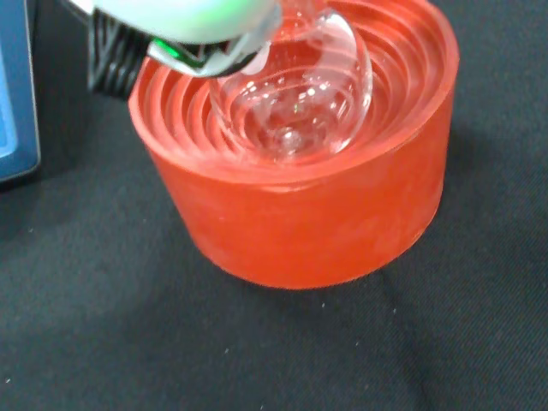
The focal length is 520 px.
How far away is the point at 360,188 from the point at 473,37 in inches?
5.20

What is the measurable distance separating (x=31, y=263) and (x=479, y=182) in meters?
0.16

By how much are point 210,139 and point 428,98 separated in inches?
2.58

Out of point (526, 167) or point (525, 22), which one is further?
point (525, 22)

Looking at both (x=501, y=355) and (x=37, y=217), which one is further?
(x=37, y=217)

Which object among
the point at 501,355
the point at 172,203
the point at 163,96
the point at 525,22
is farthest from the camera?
the point at 525,22

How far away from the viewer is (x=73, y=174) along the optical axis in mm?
213

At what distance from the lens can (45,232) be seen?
0.20 meters

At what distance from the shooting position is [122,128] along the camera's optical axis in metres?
0.23

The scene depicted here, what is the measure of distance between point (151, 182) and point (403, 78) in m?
0.10

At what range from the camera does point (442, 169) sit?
161mm

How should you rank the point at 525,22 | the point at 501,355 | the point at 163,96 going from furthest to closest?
the point at 525,22
the point at 163,96
the point at 501,355

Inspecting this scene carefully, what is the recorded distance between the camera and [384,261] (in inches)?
6.24

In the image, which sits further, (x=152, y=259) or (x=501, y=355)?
(x=152, y=259)

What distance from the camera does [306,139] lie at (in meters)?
0.15

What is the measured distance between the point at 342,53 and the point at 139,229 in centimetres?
9.4

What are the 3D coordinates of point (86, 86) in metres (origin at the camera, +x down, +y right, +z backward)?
(-0.058, -0.091, -0.252)

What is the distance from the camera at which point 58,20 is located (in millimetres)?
300

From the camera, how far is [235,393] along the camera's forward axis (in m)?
0.14

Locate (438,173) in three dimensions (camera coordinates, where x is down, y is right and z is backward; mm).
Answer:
(-10, 48, -156)

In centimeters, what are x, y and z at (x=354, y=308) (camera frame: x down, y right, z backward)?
(3.0, 2.3, -15.3)

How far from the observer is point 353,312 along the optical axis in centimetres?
15.3
